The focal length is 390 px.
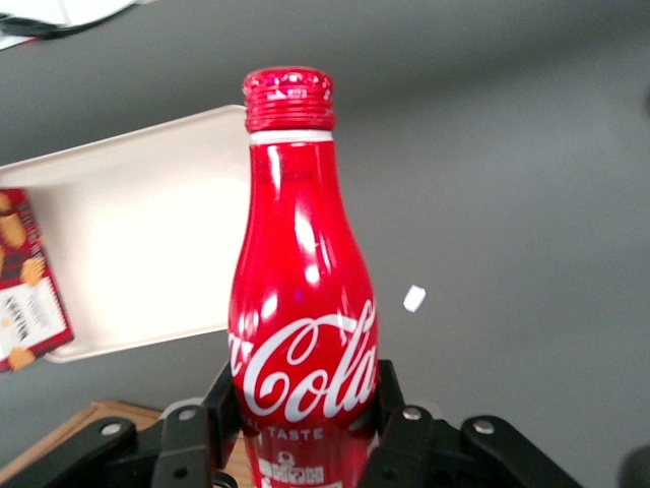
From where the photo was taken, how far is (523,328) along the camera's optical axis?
19.04 inches

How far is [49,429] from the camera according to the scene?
0.551 metres

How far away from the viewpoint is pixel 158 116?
0.490 meters

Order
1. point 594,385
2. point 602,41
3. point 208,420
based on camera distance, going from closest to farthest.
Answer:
point 208,420, point 602,41, point 594,385

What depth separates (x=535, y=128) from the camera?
17.98 inches

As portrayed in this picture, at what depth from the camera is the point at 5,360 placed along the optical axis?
46.1 centimetres

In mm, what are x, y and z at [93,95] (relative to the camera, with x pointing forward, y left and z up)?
(494, 300, 190)

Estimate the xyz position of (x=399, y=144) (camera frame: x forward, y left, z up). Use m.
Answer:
(0.471, -0.084, 0.120)

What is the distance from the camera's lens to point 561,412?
49.1cm

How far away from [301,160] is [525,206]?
435 millimetres

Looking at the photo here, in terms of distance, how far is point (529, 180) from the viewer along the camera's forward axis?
0.464 metres

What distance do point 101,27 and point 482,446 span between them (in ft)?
1.962

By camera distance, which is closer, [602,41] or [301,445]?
[301,445]

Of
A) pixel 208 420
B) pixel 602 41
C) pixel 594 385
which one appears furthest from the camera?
pixel 594 385

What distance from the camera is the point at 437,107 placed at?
46.3cm

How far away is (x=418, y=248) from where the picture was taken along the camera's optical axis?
48.3 centimetres

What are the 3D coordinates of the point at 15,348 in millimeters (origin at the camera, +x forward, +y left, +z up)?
(471, 381, -126)

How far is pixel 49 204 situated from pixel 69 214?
0.098 feet

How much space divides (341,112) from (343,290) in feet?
1.321

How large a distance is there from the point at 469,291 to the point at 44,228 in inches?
22.15

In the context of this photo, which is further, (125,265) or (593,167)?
(125,265)

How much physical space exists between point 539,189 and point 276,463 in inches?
17.98

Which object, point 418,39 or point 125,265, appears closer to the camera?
point 418,39
